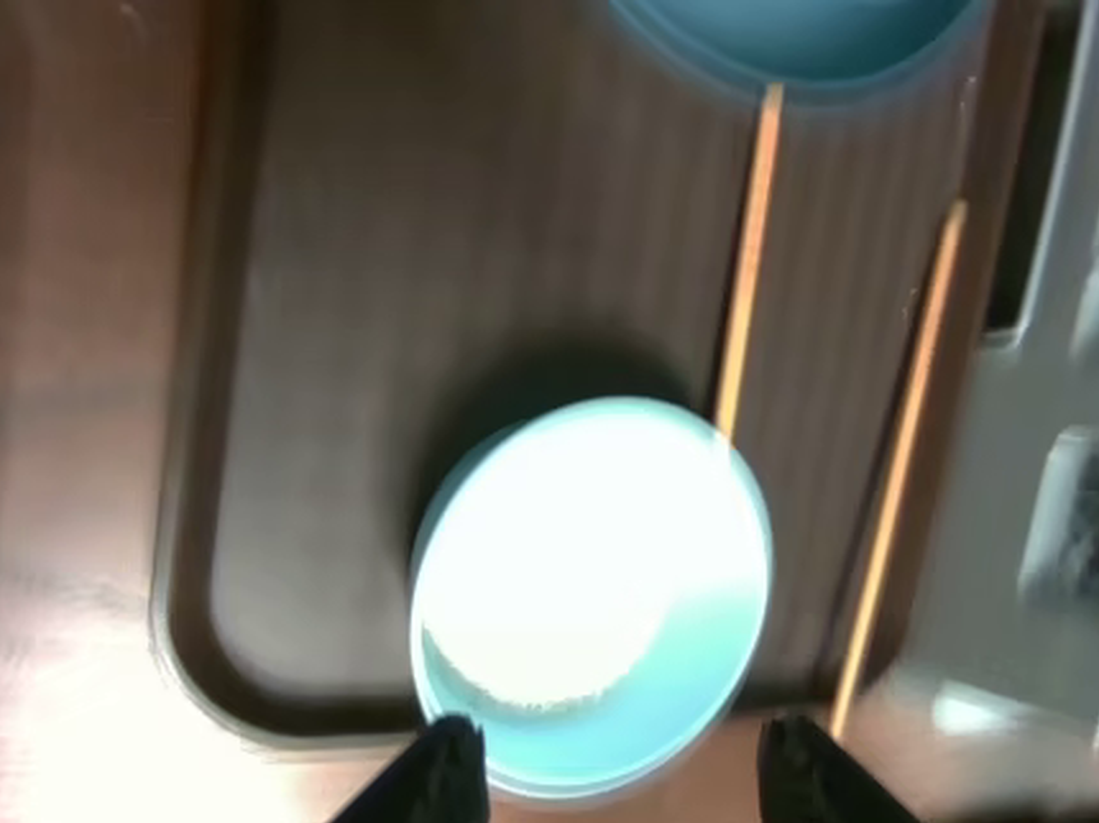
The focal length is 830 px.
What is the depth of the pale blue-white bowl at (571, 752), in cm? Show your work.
Actual span ≈ 14.1 cm
Edges: (580, 797), (602, 399)
Apparent span = √((602 - 580)² + (797 - 399)²) = 399 px
Depth = focal length × actual span / apparent span = 830 × 14.1 / 399 = 29.3 cm
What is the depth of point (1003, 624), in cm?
34.1
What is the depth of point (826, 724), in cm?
37.0
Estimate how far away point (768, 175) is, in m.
0.31
